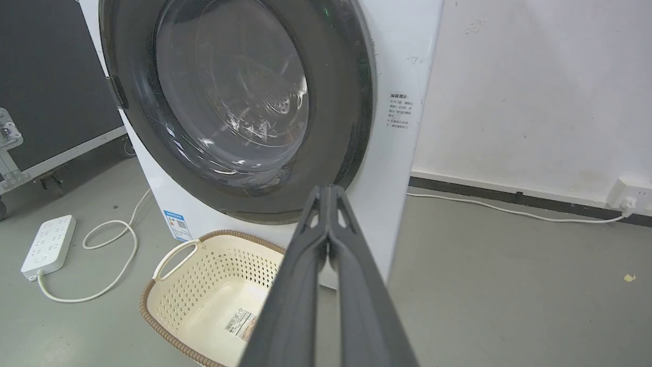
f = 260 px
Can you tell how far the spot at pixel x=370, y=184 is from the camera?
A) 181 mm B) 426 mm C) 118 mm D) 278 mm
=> B
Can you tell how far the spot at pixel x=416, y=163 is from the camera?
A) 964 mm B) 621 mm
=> A
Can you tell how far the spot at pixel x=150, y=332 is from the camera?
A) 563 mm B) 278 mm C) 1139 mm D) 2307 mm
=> A
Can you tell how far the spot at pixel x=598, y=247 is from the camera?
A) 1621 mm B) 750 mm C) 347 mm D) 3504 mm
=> B
